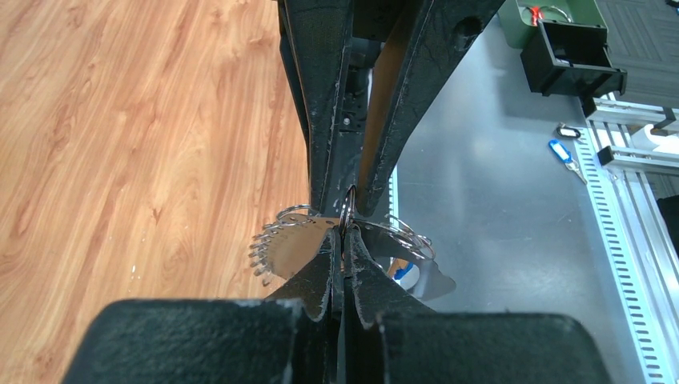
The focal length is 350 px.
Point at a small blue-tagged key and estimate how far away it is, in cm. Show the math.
Pixel: (560, 150)
Opposite edges: (552, 140), (587, 182)
Size in pixels = sqrt((587 - 552)**2 + (182 - 140)**2) = 55 px
True size ~ 9.3 cm
Depth = focal length * true size / size in pixels = 350 * 9.3 / 55 = 59.2 cm
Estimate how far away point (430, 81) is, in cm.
11.0
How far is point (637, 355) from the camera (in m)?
0.474
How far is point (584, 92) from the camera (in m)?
0.658
